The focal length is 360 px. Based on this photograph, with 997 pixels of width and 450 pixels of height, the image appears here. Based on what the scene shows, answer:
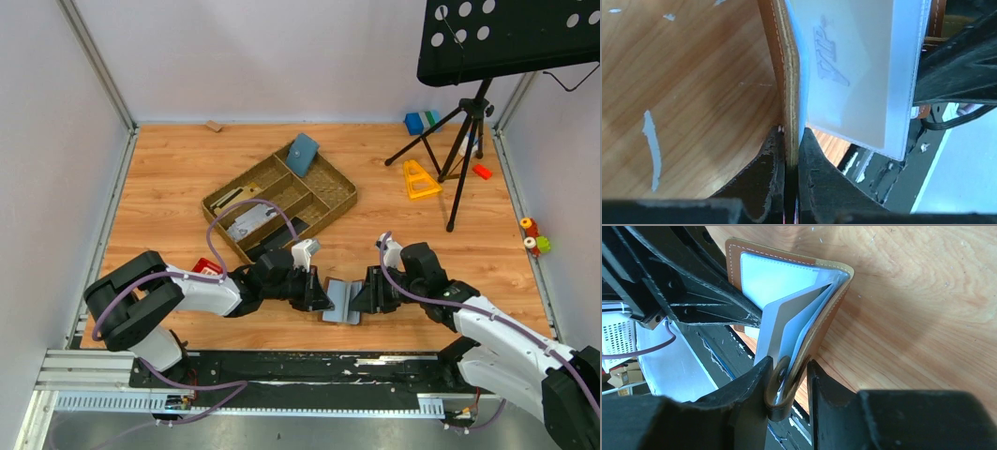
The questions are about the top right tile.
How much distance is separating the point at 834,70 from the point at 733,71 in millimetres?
52

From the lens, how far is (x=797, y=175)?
9.8 cm

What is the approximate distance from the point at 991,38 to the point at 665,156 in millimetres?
134

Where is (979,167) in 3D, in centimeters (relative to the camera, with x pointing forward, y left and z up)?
(50.4, -25.3, -7.8)

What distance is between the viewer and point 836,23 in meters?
0.130

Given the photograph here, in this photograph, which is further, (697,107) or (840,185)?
(697,107)

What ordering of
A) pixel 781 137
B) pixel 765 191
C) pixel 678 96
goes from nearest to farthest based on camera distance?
pixel 765 191, pixel 781 137, pixel 678 96

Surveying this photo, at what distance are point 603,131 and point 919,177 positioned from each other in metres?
0.289

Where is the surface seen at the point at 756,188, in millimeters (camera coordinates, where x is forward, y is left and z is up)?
(85, 10, -18)

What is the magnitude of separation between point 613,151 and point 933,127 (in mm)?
251

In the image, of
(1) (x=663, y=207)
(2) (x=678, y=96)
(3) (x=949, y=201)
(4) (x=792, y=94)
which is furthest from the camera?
(3) (x=949, y=201)

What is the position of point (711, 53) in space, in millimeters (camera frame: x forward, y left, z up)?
(158, 39, 26)

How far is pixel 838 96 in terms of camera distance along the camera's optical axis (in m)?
0.150

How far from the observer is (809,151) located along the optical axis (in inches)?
4.47

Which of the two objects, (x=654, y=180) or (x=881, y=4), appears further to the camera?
(x=654, y=180)

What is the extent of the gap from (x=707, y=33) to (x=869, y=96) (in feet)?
0.246

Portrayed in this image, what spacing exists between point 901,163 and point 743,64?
0.193 meters

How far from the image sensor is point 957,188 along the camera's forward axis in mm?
443

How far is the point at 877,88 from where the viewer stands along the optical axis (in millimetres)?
141

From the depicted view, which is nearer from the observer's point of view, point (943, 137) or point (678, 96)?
point (678, 96)

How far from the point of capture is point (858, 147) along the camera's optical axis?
0.864 ft

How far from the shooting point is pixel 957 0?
0.156 metres

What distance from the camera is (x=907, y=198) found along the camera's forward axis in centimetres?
33.0
